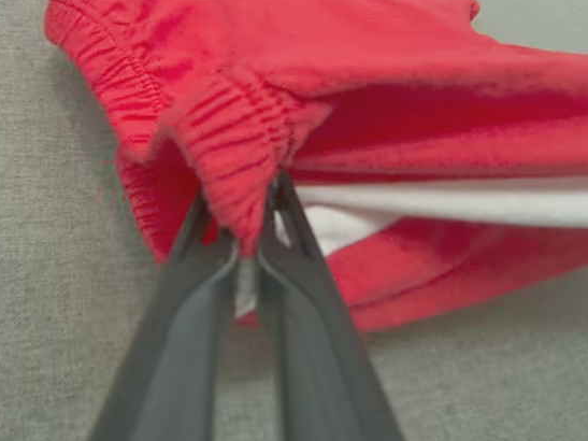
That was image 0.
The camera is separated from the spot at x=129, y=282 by 16.7 cm.
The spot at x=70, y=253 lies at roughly 16.4 cm from the camera.
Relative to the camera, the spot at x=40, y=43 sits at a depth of 20.4 cm.
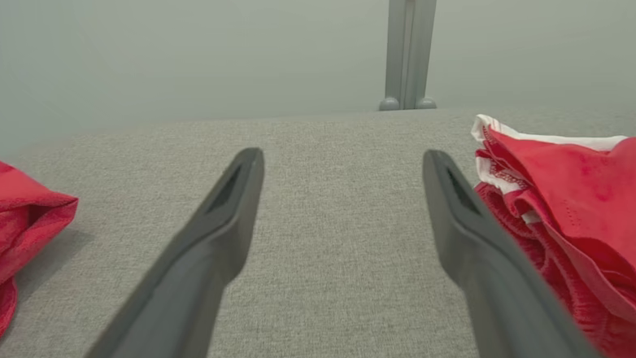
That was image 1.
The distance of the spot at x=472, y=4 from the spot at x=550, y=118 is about 33.3 cm.
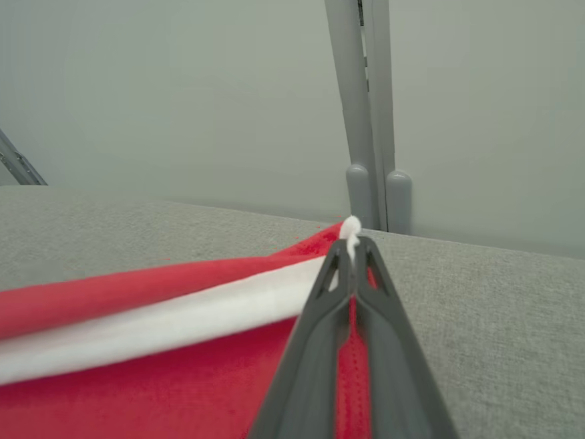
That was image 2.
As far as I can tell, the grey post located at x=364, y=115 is 44.2 cm from the camera.
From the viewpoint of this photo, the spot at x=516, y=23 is 29.7 cm away.
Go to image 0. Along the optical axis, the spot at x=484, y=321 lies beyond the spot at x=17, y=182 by 5.1 cm.
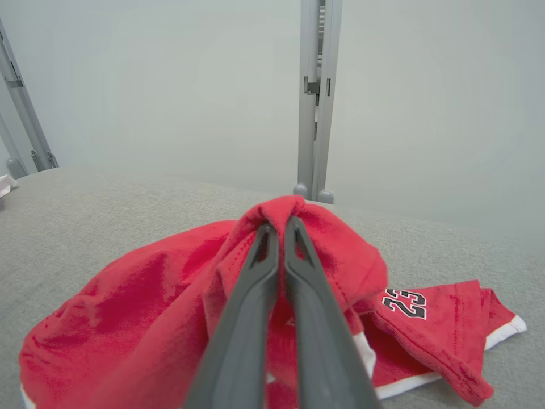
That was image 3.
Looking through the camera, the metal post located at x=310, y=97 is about 63.5 cm away.
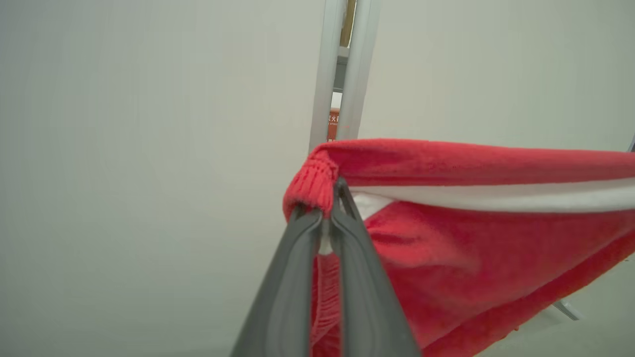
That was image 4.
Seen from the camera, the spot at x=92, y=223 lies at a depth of 38.7 cm.
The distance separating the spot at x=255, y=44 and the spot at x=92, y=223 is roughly 39.4 cm.
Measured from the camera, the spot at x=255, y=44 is 36.1 cm away.
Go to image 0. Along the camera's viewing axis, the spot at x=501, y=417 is 20.0 cm out.
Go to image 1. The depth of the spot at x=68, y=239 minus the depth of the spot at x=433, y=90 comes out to -44.9 cm.
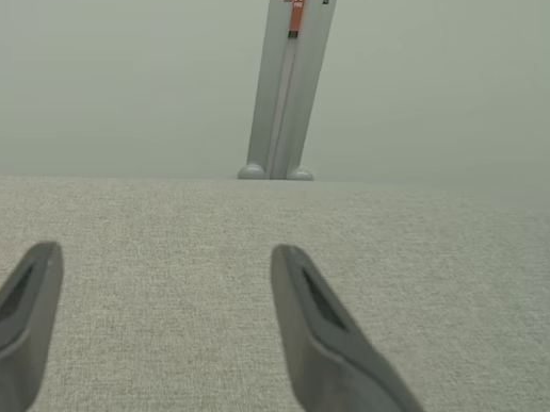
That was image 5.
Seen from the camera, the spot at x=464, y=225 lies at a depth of 43.0 cm.
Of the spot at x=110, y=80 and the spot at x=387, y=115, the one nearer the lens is the spot at x=110, y=80.
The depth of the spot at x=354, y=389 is 7.7 cm.
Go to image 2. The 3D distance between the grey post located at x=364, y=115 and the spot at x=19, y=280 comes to 39.3 cm.
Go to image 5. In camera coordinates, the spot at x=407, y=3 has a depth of 71.2 cm.
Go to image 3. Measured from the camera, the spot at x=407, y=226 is 36.0 cm away.
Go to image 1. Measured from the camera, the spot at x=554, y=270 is 20.9 cm away.
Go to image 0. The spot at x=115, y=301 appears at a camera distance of 16.2 cm.
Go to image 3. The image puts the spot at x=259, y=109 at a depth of 69.2 cm.
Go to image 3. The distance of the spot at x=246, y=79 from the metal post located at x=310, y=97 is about 16.2 cm.
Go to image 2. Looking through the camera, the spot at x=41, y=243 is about 30.5 cm away.
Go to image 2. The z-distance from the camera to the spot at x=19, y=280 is 26.6 cm.
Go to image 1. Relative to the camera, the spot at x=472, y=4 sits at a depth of 64.7 cm.
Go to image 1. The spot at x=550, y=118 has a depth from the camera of 41.2 cm.
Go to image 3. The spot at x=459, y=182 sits 58.6 cm from the camera.
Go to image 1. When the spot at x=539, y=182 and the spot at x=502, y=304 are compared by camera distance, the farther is the spot at x=539, y=182.
